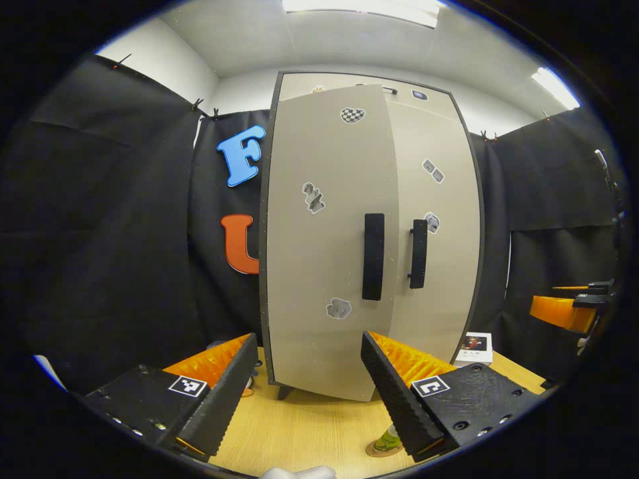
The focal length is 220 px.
Let me check the distance from the surface at 313,364 to the surface at 303,148. Measure in m. Reply in plain English.

approx 0.530 m

I want to know how far the surface at 422,130 is from the camera. Measure in m. Reply in plain English.

About 0.384 m from the camera.

depth from camera for the surface at 303,148
Measure in m. Reply in plain English.

Estimated at 0.391 m.

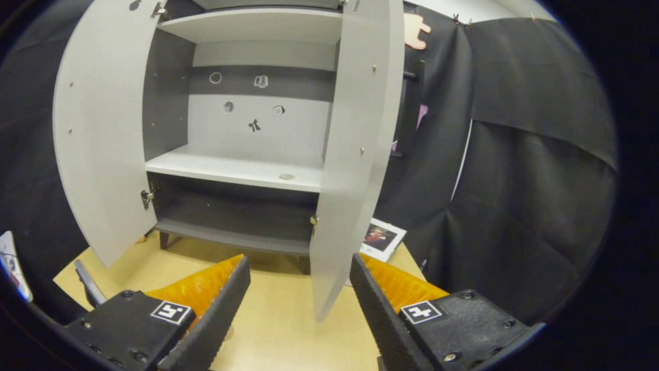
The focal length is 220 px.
Let me check the distance from the surface at 262,56 to the surface at 459,134. Measure in m. Reply in plain English.

approx 0.993 m

I want to know how far the surface at 287,318 is from the camera. Measure in m. Reply in plain English.

About 0.431 m from the camera.

depth from camera for the surface at 459,134
Measure in m. Reply in plain English.

Estimated at 0.952 m.

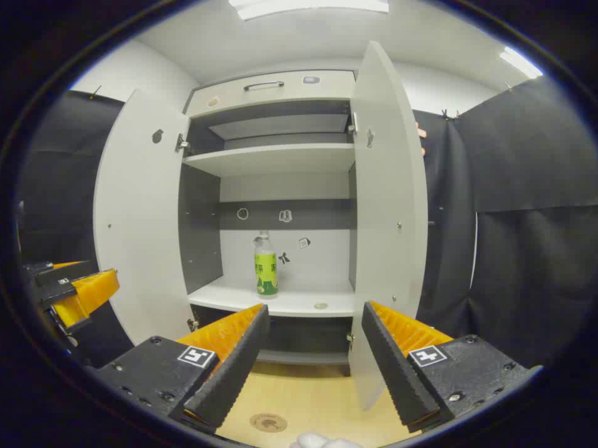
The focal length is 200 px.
Let me check the distance from the surface at 382,130 to the surface at 237,147. Measure in m. Reply in plain English.

approx 0.607 m

I want to know how far the surface at 172,199 is from the camera. Measure in m. Reply in plain English.

About 0.427 m from the camera.

depth from camera for the surface at 382,130
Measure in m. Reply in plain English.

Estimated at 0.230 m.

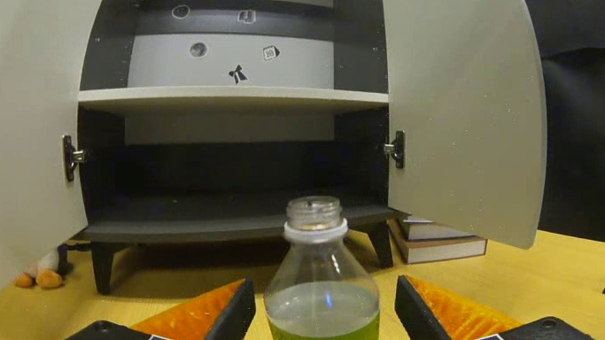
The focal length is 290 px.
Let me check the distance from the surface at 468,313 to the surface at 112,178. Measure in m. Reply in plain English.

approx 0.584 m

I want to know how far the surface at 468,313 is from the camera. Measure in m. Reply in plain English.

About 0.092 m from the camera.

depth from camera for the surface at 112,178
Measure in m. Reply in plain English.

Estimated at 0.468 m.

